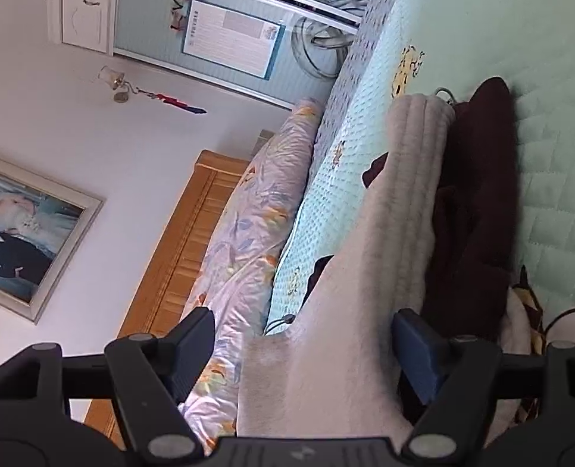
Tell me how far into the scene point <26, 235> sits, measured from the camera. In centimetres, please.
192.8 centimetres.

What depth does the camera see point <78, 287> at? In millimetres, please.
1891 millimetres.

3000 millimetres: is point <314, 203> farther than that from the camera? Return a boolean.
False

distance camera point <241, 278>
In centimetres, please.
132.4 centimetres.

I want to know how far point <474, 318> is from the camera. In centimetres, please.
16.3 centimetres.

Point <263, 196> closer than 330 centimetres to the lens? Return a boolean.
True

